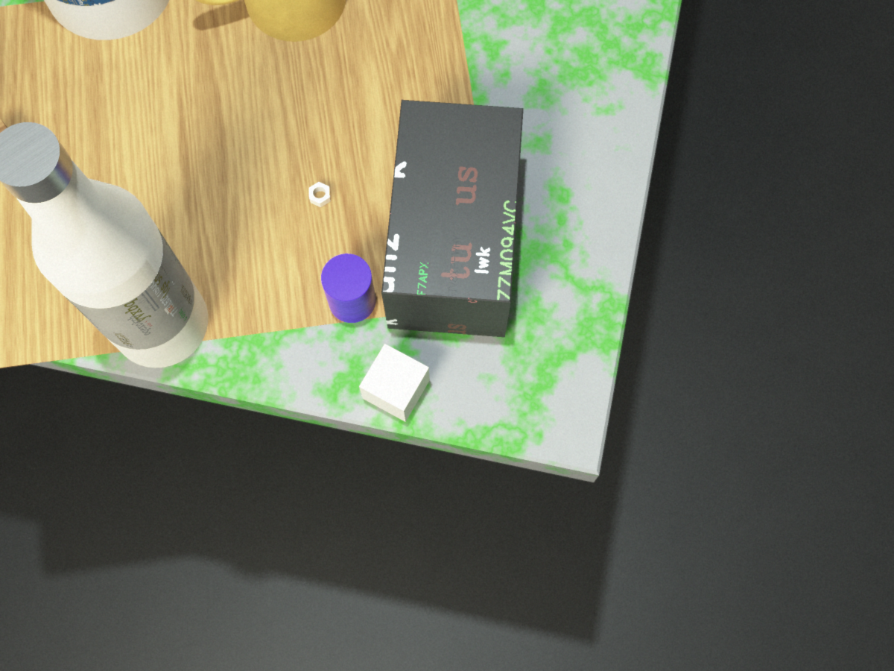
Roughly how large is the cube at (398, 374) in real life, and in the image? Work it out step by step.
True span: about 3.5 cm
Endpoints: (380, 408), (409, 356)
Span in pixels = sqrt((409 - 380)^2 + (408 - 356)^2) = 60 px
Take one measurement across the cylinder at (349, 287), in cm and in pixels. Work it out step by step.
True span: about 2.8 cm
Endpoints: (326, 295), (371, 281)
Span in pixels = sqrt((371 - 326)^2 + (295 - 281)^2) = 47 px
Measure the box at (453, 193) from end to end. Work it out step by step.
True span: about 13.6 cm
Endpoints: (443, 332), (460, 103)
Span in pixels = sqrt((460 - 443)^2 + (332 - 103)^2) = 230 px
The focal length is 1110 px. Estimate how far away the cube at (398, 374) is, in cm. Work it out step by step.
Depth = focal length * true span / span in pixels = 1110 * 3.5 / 60 = 64.8 cm
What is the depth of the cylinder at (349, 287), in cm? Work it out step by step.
Depth = focal length * true span / span in pixels = 1110 * 2.8 / 47 = 66.1 cm
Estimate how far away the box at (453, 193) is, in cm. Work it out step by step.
Depth = focal length * true span / span in pixels = 1110 * 13.6 / 230 = 65.6 cm
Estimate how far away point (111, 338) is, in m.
0.63
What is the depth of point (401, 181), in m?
0.64
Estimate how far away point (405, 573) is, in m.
1.27
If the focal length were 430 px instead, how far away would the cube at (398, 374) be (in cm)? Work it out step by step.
Depth = focal length * true span / span in pixels = 430 * 3.5 / 60 = 25.1 cm
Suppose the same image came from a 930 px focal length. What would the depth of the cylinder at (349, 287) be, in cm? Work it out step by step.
Depth = focal length * true span / span in pixels = 930 * 2.8 / 47 = 55.4 cm
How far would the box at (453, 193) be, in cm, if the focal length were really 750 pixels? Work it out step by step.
Depth = focal length * true span / span in pixels = 750 * 13.6 / 230 = 44.3 cm
